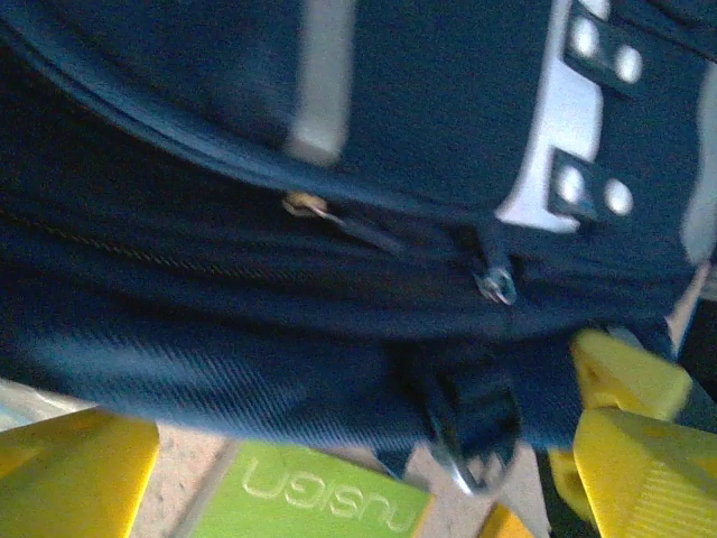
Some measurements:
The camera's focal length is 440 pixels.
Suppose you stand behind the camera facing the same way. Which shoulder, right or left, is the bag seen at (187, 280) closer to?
Left.
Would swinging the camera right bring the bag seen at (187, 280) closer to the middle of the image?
No.
